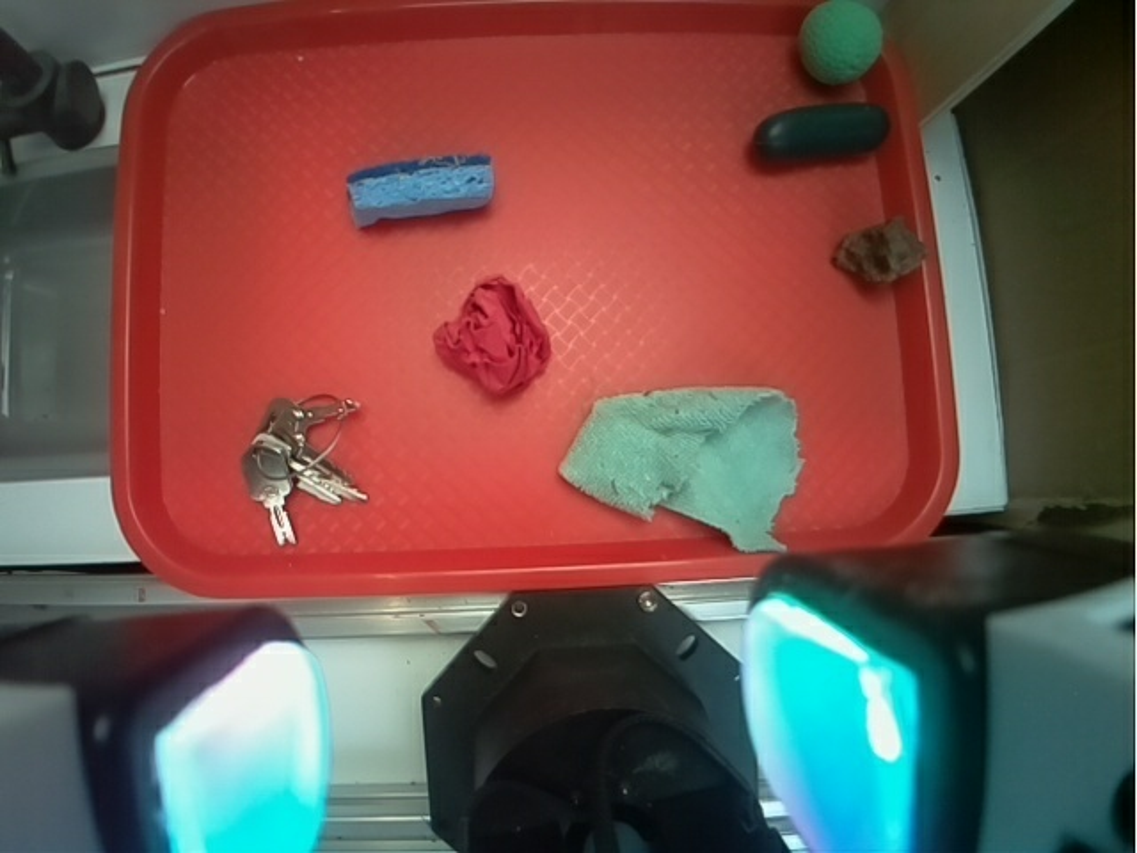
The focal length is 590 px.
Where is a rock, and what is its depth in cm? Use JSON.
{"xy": [880, 253], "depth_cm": 28.5}
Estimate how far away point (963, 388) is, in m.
0.30
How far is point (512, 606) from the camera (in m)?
0.27
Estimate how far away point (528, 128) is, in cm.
29.8
